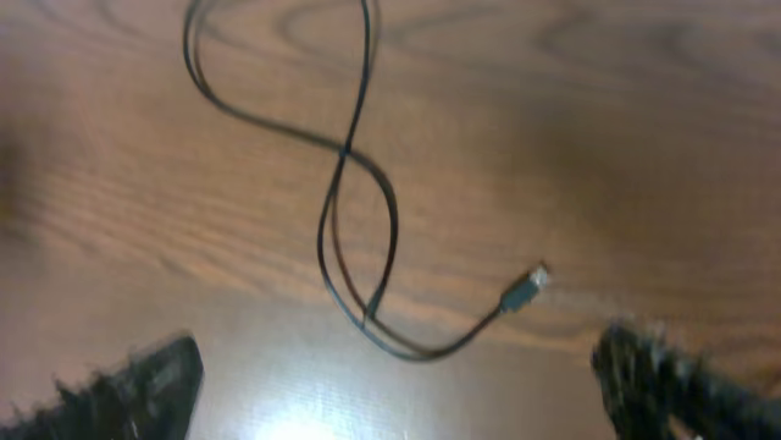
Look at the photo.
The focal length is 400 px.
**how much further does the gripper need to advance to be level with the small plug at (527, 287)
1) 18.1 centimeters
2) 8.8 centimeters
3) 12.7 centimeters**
1

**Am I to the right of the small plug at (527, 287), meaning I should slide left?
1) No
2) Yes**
1

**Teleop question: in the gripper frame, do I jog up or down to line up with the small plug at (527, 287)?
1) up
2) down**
2

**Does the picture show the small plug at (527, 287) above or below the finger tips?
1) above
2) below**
1

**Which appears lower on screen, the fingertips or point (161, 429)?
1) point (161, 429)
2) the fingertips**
1

